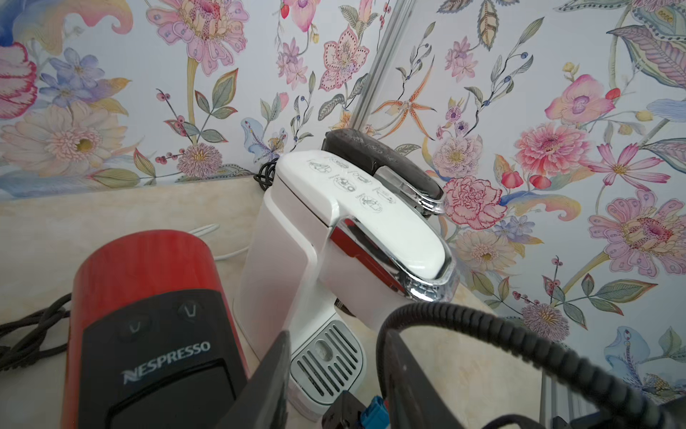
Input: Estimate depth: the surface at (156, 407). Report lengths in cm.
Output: Approximately 9.7 centimetres.
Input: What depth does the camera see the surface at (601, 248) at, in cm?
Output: I'd say 49.1 centimetres.
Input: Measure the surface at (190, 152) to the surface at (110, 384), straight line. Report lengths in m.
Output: Close to 0.492 metres.
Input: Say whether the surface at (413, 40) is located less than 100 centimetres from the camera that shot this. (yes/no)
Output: yes
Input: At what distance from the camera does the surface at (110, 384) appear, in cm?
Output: 9.8 centimetres, roughly.
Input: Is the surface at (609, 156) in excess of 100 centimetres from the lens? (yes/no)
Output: no
